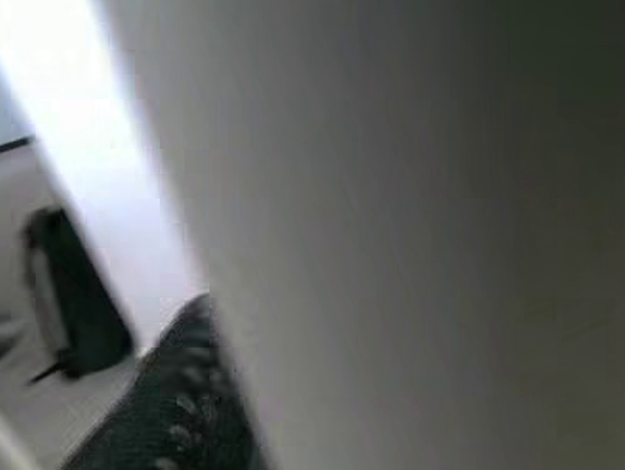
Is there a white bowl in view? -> No, there isn't one.
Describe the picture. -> A blurry, tilted view mostly blocked by a plain grey surface, with a dark bag on a light floor at the left and dark patterned material at the bottom.
Does the camera see the surface at (101, 441) from a shorter distance than the surface at (298, 98)? -> no
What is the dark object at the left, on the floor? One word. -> Bag
How far from the surface at (177, 332) is the surface at (106, 463)? Use centimeters. Leave out the unit. -> 2.4
